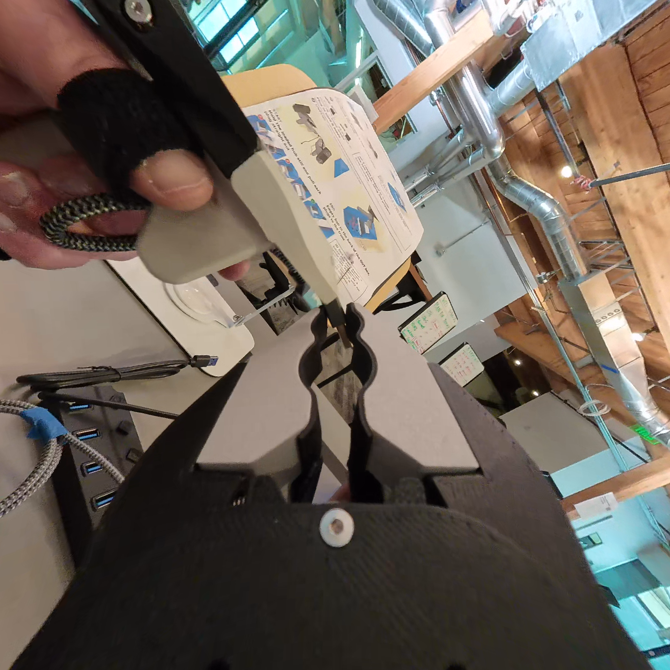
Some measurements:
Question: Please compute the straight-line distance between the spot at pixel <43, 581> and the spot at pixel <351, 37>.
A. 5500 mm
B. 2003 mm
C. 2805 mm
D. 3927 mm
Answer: A.

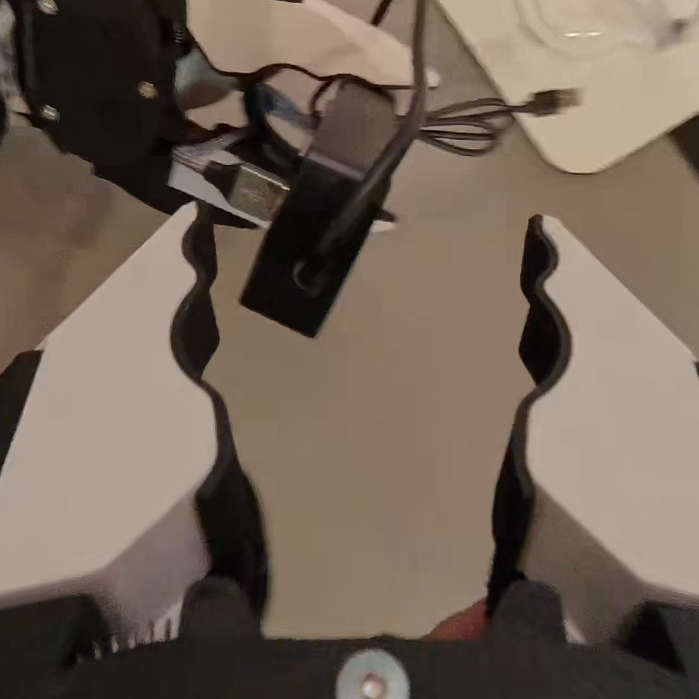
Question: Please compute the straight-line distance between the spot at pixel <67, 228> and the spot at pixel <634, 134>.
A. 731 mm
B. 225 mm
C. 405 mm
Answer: C.

